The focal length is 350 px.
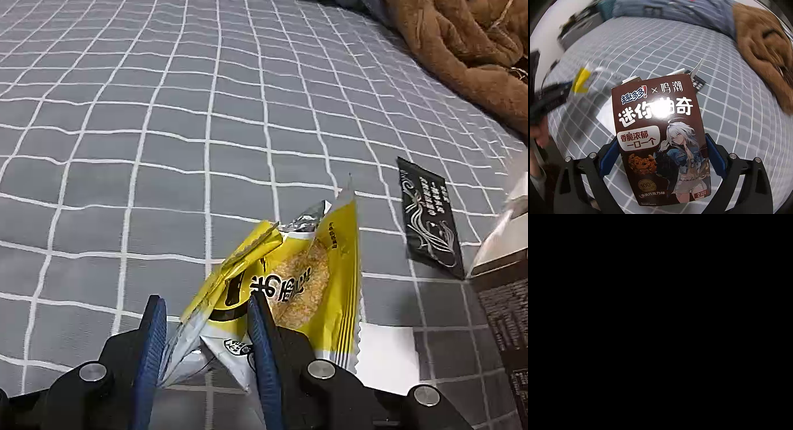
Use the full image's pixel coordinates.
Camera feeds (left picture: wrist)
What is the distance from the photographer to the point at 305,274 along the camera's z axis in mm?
105

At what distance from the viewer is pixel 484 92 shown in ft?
1.626

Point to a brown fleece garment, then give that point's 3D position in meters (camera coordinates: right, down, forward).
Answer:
(465,17), at (0.385, -0.352, 0.493)

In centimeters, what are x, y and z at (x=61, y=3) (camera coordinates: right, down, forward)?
(-30.4, -34.4, 41.7)

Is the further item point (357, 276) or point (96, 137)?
point (96, 137)

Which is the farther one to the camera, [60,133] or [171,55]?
[171,55]

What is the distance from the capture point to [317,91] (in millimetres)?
374

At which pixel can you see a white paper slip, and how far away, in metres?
(389, 353), 0.198 metres

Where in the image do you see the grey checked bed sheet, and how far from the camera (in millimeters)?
(7, 133), 221 millimeters

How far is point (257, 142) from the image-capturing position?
28.4 cm

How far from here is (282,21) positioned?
0.507m

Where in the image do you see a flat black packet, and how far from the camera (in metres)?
(430, 220), 0.273 metres

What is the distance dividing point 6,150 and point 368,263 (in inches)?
10.95

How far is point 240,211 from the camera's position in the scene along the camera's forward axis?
23.2cm

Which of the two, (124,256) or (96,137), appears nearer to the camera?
(124,256)

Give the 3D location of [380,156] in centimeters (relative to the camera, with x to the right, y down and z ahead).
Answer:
(11.1, -5.5, 31.8)

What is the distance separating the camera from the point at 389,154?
32.5 centimetres

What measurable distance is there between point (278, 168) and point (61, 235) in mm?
165

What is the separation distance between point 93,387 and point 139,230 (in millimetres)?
149

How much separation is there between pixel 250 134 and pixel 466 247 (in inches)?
8.44

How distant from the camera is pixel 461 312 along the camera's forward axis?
232mm
